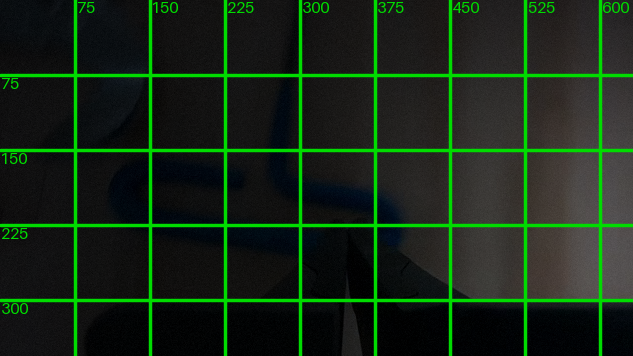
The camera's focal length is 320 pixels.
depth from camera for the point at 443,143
approximately 12.9 centimetres
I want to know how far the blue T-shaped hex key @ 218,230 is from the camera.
approximately 11.5 centimetres
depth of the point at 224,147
approximately 12.0 centimetres
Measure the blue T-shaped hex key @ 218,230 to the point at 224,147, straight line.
approximately 3.0 centimetres
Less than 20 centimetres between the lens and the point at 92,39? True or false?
true
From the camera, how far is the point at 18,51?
approximately 11.4 centimetres
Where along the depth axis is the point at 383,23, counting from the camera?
approximately 12.9 centimetres
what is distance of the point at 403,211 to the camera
approximately 12.5 centimetres
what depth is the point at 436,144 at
approximately 12.9 centimetres
